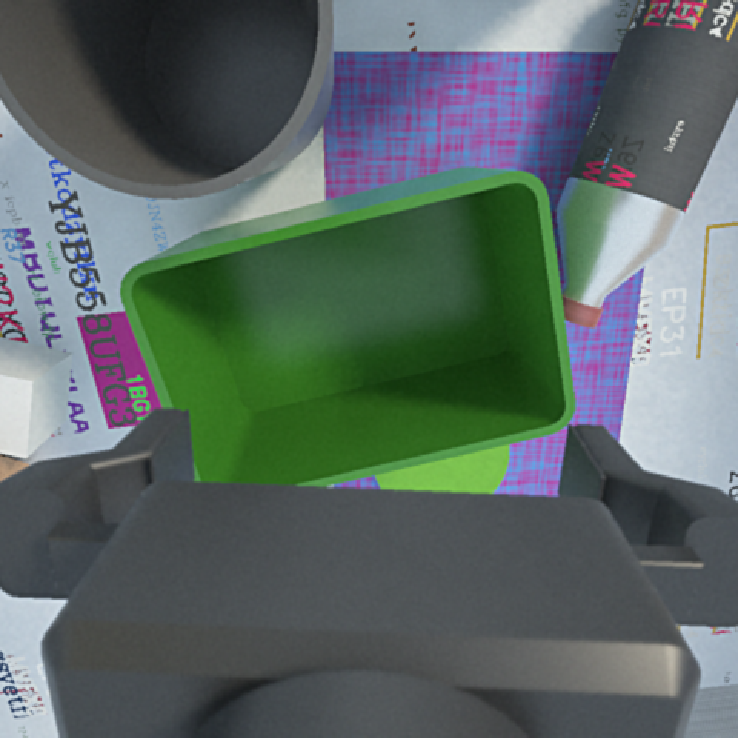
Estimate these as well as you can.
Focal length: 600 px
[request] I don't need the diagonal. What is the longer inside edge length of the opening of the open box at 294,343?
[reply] 19.3 cm
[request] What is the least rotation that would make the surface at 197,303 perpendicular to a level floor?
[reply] 0 deg
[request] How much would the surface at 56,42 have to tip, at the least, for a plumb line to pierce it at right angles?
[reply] 89 deg
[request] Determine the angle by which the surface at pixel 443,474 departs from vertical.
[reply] 90 deg
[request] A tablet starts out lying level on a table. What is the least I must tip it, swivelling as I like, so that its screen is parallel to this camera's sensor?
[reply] 19 deg
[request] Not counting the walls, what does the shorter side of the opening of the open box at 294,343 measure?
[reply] 12.4 cm
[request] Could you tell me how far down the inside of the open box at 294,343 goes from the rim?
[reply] 11.9 cm
